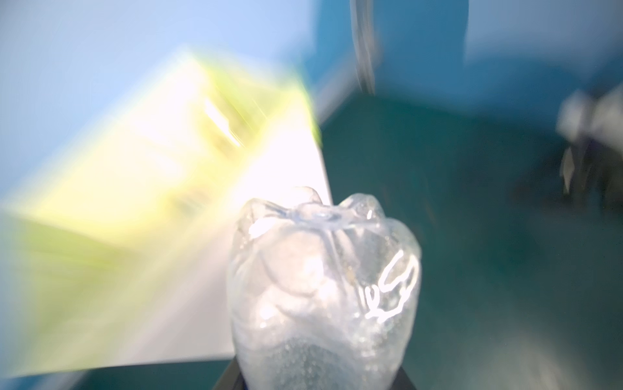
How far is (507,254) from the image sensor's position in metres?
0.372

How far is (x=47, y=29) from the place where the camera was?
0.247 meters

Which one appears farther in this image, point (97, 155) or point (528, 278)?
point (528, 278)

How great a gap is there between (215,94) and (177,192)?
0.499 ft

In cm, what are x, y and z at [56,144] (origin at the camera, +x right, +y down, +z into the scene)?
(-33.3, -8.5, 29.1)

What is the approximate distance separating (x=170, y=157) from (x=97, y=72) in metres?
0.128

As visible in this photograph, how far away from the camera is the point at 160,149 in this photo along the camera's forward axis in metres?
0.307

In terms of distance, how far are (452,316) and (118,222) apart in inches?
20.45

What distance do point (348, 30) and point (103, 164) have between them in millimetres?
624

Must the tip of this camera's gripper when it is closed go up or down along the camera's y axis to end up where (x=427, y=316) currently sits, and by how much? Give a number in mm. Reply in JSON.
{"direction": "down", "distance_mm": 110}

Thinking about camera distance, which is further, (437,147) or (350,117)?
(350,117)

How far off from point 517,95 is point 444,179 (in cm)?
25.9

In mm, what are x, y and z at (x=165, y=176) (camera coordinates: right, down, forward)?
(-210, -49, 325)

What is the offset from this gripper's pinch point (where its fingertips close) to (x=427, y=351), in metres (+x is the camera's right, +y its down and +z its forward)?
(0.189, 0.152, 0.245)

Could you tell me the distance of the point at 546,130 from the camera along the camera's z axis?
0.456 metres

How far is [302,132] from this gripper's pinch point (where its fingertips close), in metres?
0.172

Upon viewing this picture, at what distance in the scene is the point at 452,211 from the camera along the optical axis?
429 millimetres

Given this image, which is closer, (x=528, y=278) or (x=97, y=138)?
(x=97, y=138)

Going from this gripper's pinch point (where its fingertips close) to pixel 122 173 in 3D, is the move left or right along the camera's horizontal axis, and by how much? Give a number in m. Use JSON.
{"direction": "left", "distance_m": 0.242}

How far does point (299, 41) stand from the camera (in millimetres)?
491

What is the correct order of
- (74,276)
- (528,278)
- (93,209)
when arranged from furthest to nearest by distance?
1. (528,278)
2. (93,209)
3. (74,276)

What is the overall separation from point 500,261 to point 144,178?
0.575 meters

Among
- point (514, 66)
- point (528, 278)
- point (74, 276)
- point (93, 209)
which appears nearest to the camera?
point (74, 276)

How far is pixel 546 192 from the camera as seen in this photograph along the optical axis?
15.81 inches

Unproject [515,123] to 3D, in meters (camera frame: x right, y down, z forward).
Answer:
(0.463, -0.184, 0.485)

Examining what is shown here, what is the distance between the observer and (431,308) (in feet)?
1.196

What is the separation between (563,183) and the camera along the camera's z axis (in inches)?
15.73
